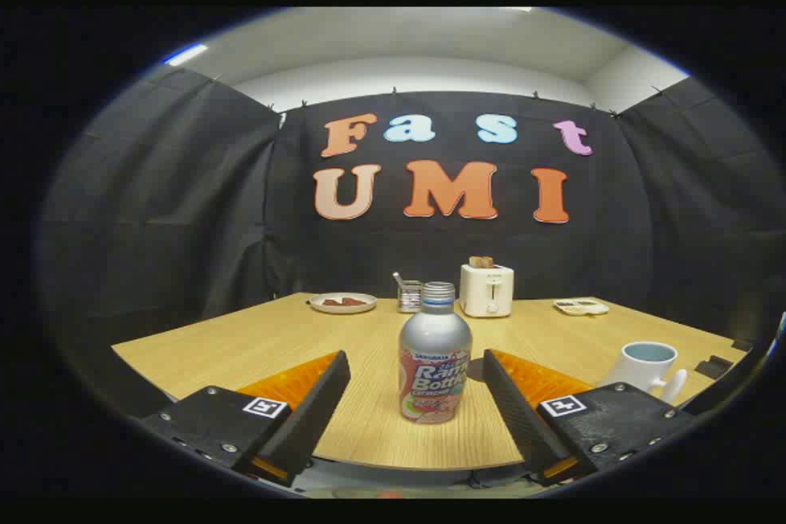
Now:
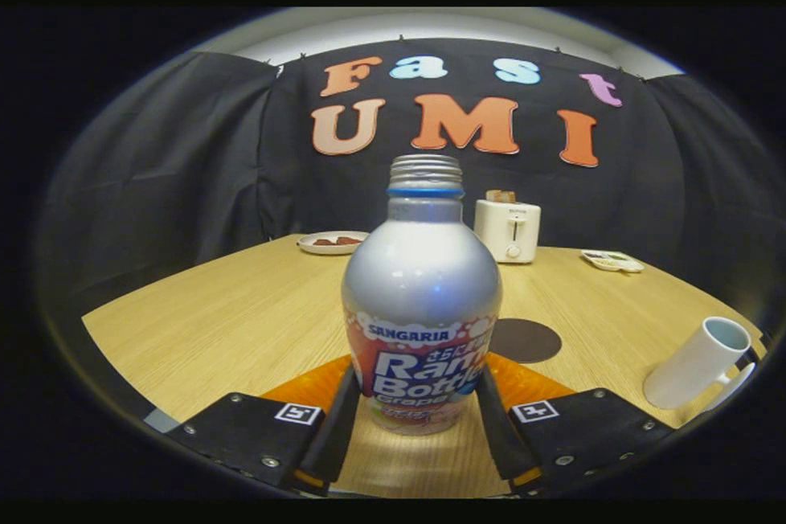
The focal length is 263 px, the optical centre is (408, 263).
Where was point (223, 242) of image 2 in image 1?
[231, 294]
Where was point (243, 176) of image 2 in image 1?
[251, 233]
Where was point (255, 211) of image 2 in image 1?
[261, 268]
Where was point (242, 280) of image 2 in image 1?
[267, 332]
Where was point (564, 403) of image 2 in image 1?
on the gripper
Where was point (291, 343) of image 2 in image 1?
hidden
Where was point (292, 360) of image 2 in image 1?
hidden
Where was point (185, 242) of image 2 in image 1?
[195, 291]
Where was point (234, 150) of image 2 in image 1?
[242, 208]
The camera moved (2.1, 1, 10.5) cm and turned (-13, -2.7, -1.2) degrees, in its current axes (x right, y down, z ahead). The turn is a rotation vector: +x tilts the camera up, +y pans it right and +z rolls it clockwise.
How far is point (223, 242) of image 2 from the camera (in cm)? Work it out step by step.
In image 1: (231, 294)
Lens distortion: too large to triangulate
Depth ≈ 76.4 cm
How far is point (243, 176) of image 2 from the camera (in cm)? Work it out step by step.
In image 1: (251, 233)
Lens distortion: too large to triangulate
Depth ≈ 76.5 cm
